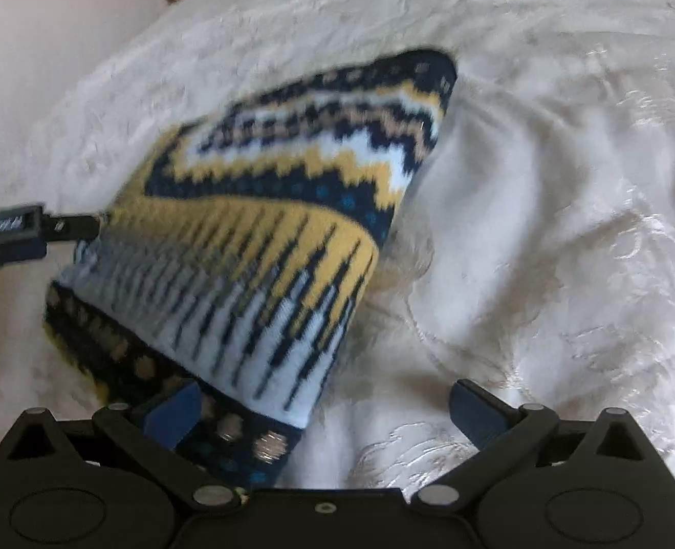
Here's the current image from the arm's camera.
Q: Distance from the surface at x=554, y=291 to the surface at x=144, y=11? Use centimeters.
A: 199.5
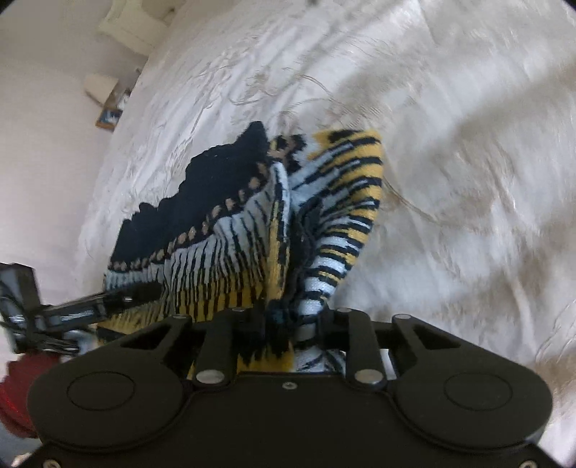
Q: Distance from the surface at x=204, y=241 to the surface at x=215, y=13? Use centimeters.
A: 86.1
